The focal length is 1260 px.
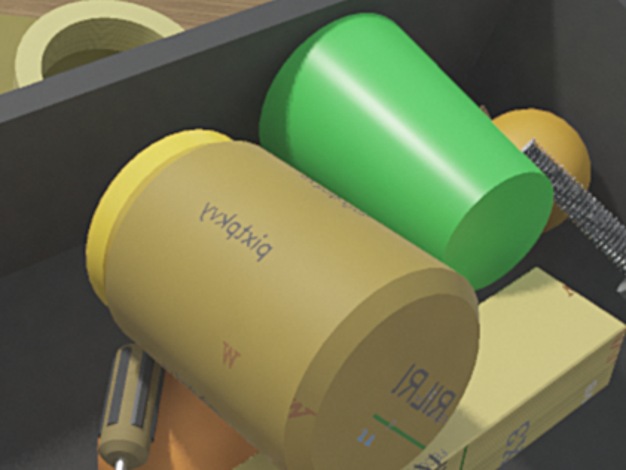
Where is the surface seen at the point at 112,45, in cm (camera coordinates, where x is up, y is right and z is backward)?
(10.2, -10.8, -68.0)

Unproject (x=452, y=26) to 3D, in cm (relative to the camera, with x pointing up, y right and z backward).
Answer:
(10.6, 7.1, -66.1)

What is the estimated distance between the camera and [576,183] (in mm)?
613

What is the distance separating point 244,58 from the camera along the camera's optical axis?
560 millimetres

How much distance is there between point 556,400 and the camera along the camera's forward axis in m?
0.517

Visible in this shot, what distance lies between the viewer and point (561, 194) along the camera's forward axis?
0.611m

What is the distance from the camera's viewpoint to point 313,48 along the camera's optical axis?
1.868ft

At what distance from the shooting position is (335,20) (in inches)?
22.93

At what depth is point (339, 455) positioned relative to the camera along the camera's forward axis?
0.403 metres

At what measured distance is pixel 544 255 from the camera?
0.675 metres

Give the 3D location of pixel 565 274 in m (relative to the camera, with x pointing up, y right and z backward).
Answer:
(-0.021, 0.131, -0.671)

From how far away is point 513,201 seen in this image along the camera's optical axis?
533 mm
